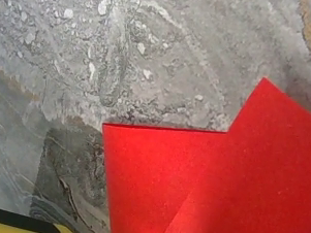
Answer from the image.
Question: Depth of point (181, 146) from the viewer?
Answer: 0.100 metres

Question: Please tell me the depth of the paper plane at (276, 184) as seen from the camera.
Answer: 0.081 metres

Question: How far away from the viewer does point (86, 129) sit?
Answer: 0.128 metres

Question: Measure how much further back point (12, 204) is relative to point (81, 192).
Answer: 0.032 metres

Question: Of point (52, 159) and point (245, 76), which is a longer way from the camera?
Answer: point (52, 159)

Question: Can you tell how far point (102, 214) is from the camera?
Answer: 0.128 metres

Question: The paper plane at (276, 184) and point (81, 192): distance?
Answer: 0.074 metres

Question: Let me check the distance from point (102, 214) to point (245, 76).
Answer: 0.067 metres

